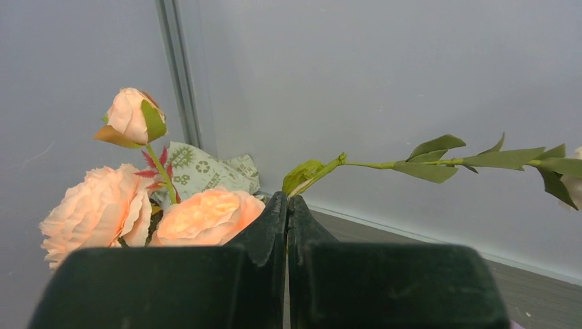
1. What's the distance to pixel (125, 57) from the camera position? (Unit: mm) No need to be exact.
499 mm.
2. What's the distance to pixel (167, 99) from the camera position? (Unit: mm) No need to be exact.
631 mm.
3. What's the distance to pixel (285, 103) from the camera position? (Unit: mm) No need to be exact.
613 mm.
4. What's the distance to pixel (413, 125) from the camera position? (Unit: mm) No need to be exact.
553 mm.
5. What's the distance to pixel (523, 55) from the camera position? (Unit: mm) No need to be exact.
433 mm.
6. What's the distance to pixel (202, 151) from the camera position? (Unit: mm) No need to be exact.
694 mm.
